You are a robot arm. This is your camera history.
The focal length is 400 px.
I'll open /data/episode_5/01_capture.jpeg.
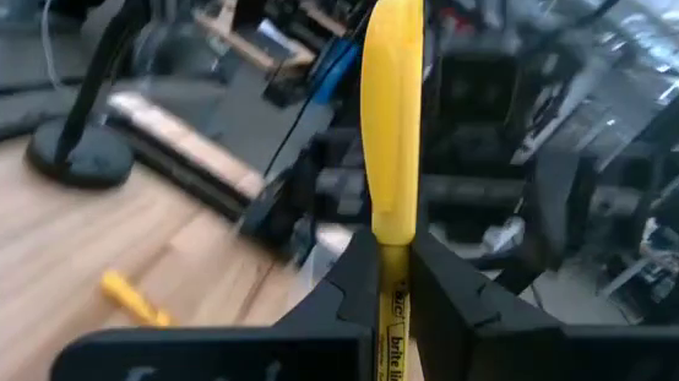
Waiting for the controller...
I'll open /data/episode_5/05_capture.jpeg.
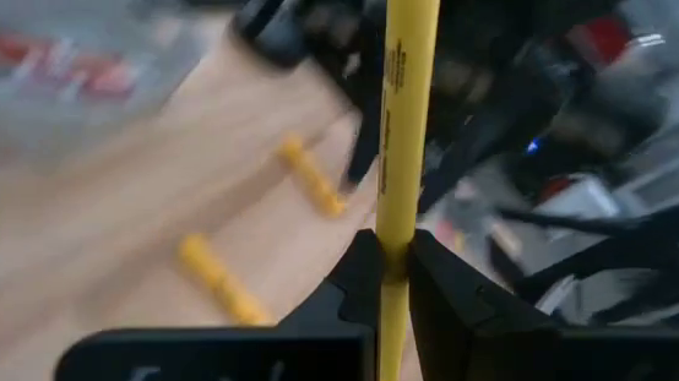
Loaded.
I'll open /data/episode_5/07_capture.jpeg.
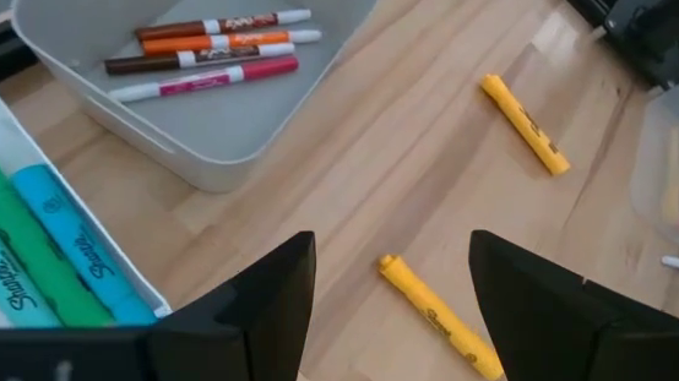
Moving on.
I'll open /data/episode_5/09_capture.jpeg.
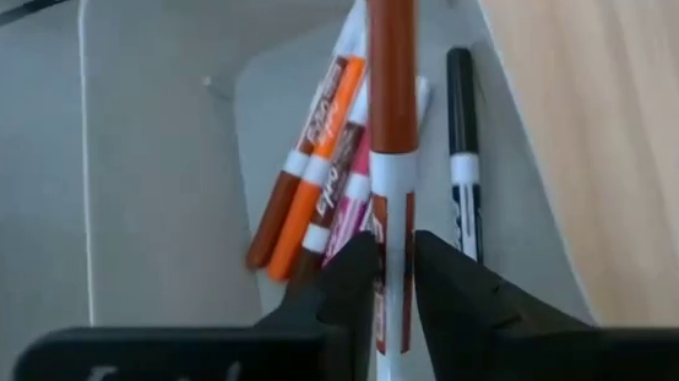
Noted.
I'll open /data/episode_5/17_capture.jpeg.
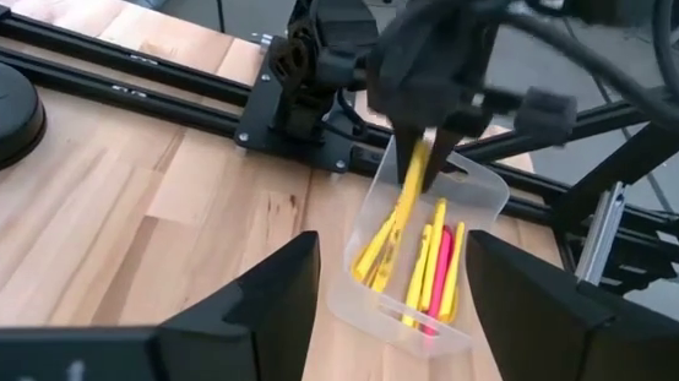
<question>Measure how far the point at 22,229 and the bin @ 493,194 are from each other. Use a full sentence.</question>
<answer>The distance of the point at 22,229 from the bin @ 493,194 is about 43.2 centimetres.</answer>
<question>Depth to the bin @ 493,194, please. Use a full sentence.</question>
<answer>The camera's distance to the bin @ 493,194 comes out to 42.6 centimetres.</answer>
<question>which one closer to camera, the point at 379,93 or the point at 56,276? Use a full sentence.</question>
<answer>Between the point at 379,93 and the point at 56,276, the one that comes first in depth is the point at 379,93.</answer>
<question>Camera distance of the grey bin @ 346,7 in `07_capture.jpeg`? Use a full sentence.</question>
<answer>Measured from the camera, the grey bin @ 346,7 in `07_capture.jpeg` is 31.2 centimetres away.</answer>
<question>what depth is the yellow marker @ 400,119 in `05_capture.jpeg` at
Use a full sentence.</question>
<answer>Seen from the camera, the yellow marker @ 400,119 in `05_capture.jpeg` lies at a depth of 8.4 centimetres.</answer>
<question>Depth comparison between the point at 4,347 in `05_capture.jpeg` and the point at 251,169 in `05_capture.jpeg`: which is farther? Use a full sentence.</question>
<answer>Checking the point at 4,347 in `05_capture.jpeg` against the point at 251,169 in `05_capture.jpeg`, the farther from the camera turns out to be the point at 251,169 in `05_capture.jpeg`.</answer>
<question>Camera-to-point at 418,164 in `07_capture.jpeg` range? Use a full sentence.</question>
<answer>As far as I can tell, the point at 418,164 in `07_capture.jpeg` is 34.0 centimetres from the camera.</answer>
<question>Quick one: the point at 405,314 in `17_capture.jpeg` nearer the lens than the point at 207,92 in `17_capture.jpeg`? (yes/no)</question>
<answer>Yes.</answer>
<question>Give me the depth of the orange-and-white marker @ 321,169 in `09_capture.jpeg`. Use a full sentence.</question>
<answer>The orange-and-white marker @ 321,169 in `09_capture.jpeg` sits 17.7 centimetres from the camera.</answer>
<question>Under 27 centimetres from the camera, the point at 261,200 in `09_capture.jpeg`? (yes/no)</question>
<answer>Yes.</answer>
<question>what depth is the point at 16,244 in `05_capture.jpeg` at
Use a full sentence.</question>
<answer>The distance from the camera to the point at 16,244 in `05_capture.jpeg` is 29.1 centimetres.</answer>
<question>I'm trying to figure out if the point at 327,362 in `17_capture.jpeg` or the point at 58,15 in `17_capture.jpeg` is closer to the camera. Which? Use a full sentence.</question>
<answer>Looking at the point at 327,362 in `17_capture.jpeg` and the point at 58,15 in `17_capture.jpeg`, what sits nearer the lens is the point at 327,362 in `17_capture.jpeg`.</answer>
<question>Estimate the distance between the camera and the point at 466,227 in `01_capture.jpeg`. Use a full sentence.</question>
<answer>Measured from the camera, the point at 466,227 in `01_capture.jpeg` is 23.0 centimetres away.</answer>
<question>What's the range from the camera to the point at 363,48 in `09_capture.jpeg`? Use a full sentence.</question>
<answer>The point at 363,48 in `09_capture.jpeg` appears at a camera distance of 18.1 centimetres.</answer>
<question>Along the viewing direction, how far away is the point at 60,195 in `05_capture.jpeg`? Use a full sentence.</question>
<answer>As far as I can tell, the point at 60,195 in `05_capture.jpeg` is 32.7 centimetres from the camera.</answer>
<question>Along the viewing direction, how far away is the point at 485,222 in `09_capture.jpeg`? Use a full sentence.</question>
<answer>The scene depth at the point at 485,222 in `09_capture.jpeg` is 15.4 centimetres.</answer>
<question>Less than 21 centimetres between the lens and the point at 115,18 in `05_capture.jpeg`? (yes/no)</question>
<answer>No.</answer>
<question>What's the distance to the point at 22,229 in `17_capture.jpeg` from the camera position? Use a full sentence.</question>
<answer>The estimated depth of the point at 22,229 in `17_capture.jpeg` from the camera is 32.6 centimetres.</answer>
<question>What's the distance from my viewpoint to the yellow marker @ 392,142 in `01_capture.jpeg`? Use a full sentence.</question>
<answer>The yellow marker @ 392,142 in `01_capture.jpeg` has a depth from the camera of 9.2 centimetres.</answer>
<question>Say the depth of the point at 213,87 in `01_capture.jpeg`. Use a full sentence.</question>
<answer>The scene depth at the point at 213,87 in `01_capture.jpeg` is 46.9 centimetres.</answer>
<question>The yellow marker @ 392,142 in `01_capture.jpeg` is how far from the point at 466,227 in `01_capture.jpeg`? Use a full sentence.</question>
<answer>The direct distance between the point at 466,227 in `01_capture.jpeg` and the yellow marker @ 392,142 in `01_capture.jpeg` works out to 15.6 centimetres.</answer>
